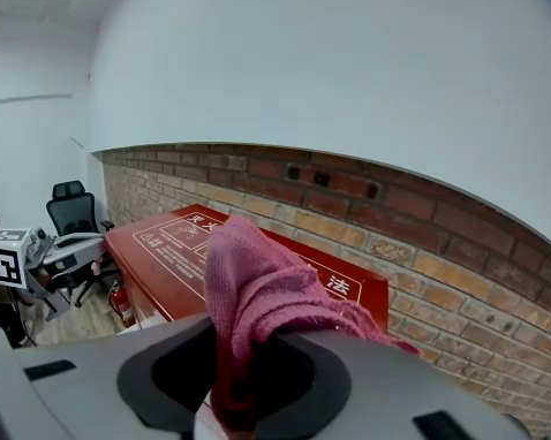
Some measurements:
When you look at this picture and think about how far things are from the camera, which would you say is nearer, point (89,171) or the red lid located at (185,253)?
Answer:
The red lid located at (185,253)
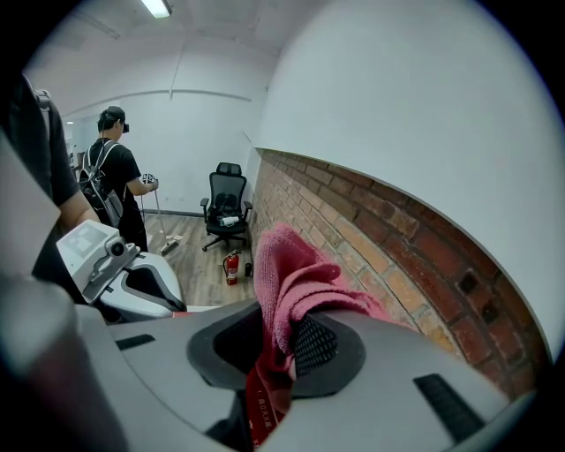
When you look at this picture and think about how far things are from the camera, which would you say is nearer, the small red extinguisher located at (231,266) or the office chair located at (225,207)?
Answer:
The small red extinguisher
